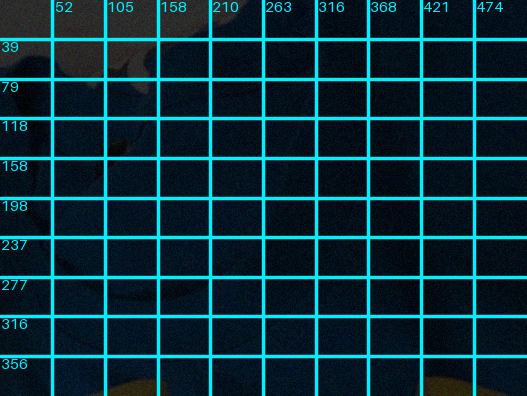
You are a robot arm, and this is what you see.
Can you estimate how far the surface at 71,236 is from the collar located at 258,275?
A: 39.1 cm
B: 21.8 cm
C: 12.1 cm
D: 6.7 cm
D
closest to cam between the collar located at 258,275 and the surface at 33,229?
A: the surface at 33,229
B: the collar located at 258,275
B
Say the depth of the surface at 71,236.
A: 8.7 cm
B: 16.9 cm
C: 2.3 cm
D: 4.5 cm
B
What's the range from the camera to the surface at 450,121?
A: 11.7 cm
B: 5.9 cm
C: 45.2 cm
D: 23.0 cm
A
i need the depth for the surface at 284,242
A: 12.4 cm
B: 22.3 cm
A
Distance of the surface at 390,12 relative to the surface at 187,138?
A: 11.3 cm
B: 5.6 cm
B
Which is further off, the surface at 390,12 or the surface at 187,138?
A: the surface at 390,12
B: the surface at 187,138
B
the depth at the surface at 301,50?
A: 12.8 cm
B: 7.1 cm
A
